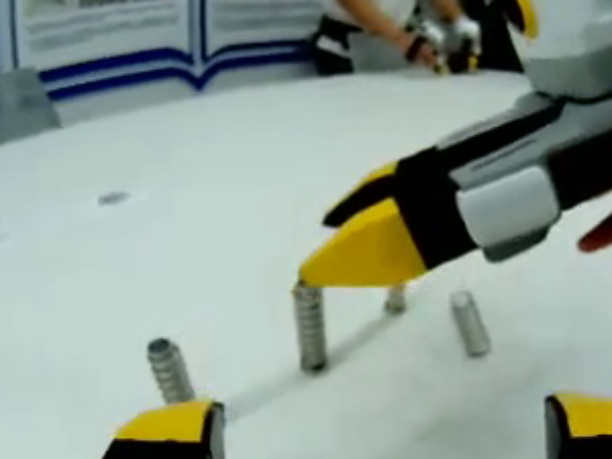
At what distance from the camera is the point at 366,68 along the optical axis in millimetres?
1465

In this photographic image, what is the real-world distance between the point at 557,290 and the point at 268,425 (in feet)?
0.74

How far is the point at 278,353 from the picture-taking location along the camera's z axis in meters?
0.25

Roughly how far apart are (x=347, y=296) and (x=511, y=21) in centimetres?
20.8

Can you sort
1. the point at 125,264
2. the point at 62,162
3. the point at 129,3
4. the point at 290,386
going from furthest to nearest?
the point at 129,3 > the point at 62,162 > the point at 125,264 > the point at 290,386

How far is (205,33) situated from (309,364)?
90.70 inches

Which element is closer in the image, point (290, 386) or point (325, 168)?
point (290, 386)

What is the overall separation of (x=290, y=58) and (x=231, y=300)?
252.3 cm

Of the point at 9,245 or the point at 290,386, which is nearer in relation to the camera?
the point at 290,386

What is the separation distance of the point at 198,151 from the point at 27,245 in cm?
31.1

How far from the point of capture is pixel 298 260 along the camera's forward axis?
35.0 centimetres

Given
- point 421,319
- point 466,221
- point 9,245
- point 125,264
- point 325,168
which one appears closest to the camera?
point 466,221

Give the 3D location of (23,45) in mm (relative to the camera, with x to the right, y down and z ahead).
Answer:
(-1375, -809, 1589)

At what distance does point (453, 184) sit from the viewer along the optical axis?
0.15 meters

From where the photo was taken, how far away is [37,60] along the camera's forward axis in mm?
1668

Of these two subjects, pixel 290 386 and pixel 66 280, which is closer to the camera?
pixel 290 386

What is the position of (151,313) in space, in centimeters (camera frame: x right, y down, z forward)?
(-11.1, 6.0, 29.3)

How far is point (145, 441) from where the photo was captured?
0.278 ft

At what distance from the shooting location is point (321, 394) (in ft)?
0.73

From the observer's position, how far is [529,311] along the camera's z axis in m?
0.26

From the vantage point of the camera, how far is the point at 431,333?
25.8cm

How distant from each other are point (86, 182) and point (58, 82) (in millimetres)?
1671

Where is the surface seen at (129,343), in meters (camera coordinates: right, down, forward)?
(-0.118, 0.075, 0.263)
